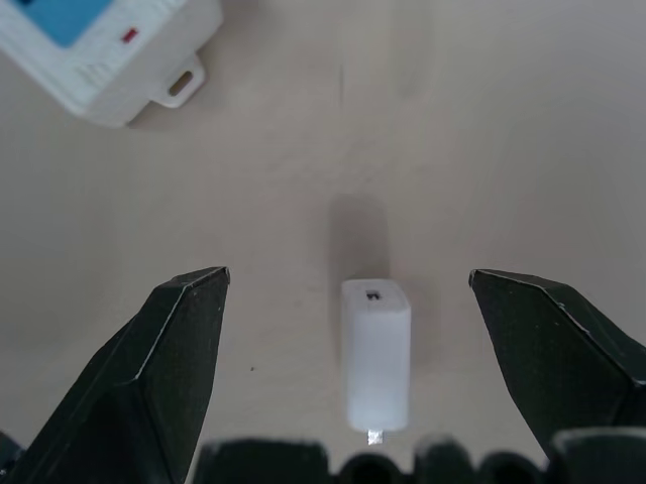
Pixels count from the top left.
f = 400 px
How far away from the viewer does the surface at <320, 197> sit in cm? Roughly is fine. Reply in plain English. Depth: 16 centimeters.
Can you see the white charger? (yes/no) Yes
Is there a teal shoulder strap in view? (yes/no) No
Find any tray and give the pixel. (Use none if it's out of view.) none
